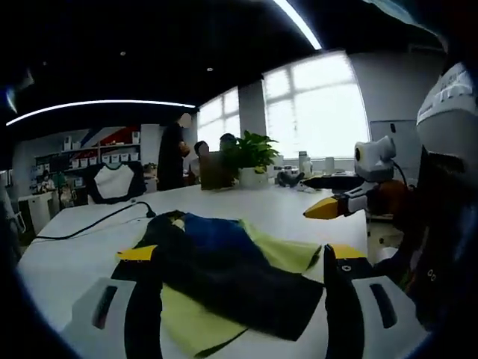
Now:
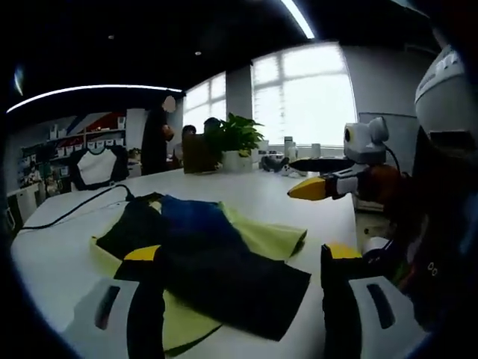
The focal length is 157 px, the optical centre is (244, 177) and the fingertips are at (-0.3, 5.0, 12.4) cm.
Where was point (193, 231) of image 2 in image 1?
[217, 248]
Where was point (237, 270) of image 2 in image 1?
[260, 283]
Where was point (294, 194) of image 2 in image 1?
[309, 214]
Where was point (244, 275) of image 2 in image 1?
[266, 286]
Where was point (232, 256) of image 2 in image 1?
[254, 271]
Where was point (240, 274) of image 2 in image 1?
[263, 286]
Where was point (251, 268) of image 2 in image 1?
[271, 280]
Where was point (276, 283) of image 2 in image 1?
[294, 293]
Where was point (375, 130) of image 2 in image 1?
[383, 150]
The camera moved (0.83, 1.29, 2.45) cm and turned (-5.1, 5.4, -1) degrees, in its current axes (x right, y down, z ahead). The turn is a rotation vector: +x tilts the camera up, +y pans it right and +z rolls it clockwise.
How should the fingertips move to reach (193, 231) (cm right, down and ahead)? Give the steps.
Same point in image 1: (217, 248)
Lens distortion: small
Without the rotation = (217, 248) rotated by (5.1, -5.4, 1) degrees = (202, 232)
Parallax in x = 202 - 193 = 9 px, too small to triangulate
Depth by eye ≈ 22.5 cm
Right of the camera ≈ -7.9 cm
Down from the camera ≈ 8.3 cm
Offset = (right, down, depth) - fingertips = (-7.9, 8.3, 22.5) - (-0.3, 5.0, 12.4) = (-7.6, 3.3, 10.1) cm
Would the fingertips close on that exact spot? no
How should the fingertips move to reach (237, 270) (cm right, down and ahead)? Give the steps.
Same point in image 1: (260, 283)
Lens distortion: too large to triangulate
Depth by eye ≈ 14.7 cm
Right of the camera ≈ -0.8 cm
Down from the camera ≈ 9.9 cm
Offset = (right, down, depth) - fingertips = (-0.8, 9.9, 14.7) - (-0.3, 5.0, 12.4) = (-0.5, 4.9, 2.3) cm
Would the fingertips close on that exact spot? no
